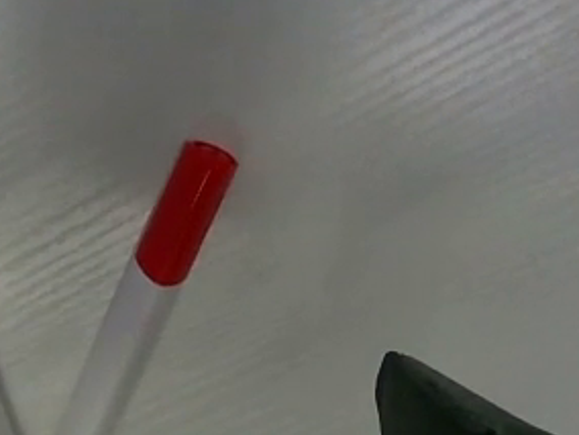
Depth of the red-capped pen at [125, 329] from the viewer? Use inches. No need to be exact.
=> 7 in
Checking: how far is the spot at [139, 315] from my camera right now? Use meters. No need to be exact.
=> 0.19 m
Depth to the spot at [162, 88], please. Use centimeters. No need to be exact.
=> 17 cm
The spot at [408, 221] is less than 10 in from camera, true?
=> yes
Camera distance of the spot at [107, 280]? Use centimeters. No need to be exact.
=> 18 cm
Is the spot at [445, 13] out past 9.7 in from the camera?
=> no
